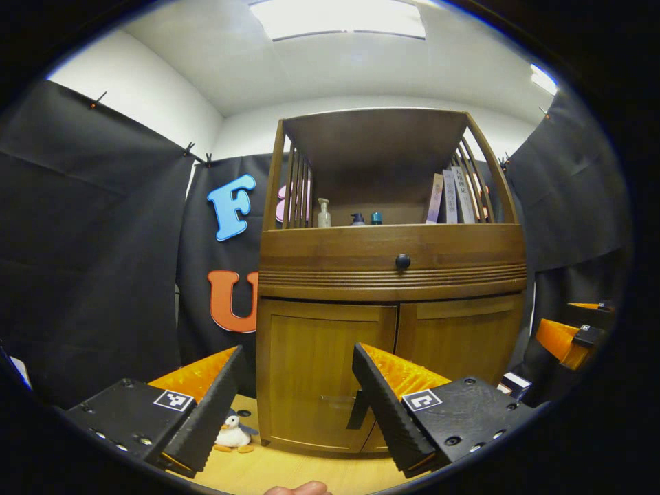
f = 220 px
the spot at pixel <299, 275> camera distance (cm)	37.7
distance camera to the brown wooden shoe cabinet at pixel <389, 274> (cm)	35.2
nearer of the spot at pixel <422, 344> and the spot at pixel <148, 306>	spot at pixel <422, 344>
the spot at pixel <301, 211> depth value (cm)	65.2
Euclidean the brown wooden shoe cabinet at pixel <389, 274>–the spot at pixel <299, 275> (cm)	15.4
